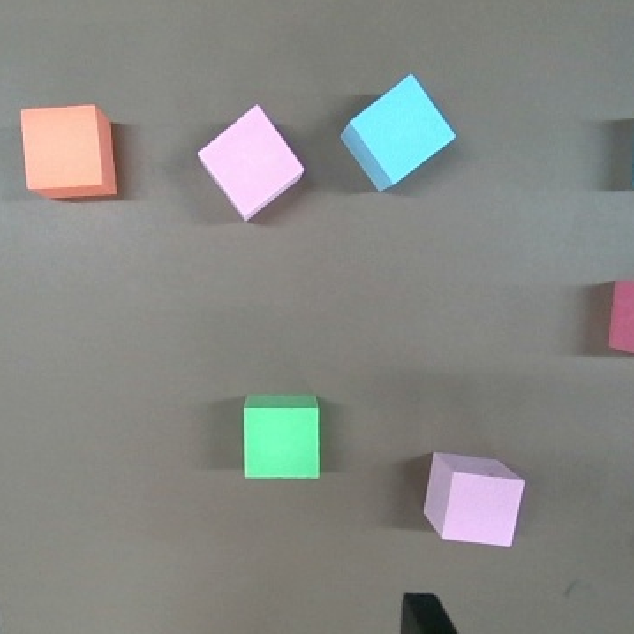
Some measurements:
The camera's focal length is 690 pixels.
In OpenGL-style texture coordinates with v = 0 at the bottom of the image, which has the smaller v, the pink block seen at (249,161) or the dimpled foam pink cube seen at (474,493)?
the dimpled foam pink cube
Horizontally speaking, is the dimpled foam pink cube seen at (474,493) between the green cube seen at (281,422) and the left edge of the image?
no
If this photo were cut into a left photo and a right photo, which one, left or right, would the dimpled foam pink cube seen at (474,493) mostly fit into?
right
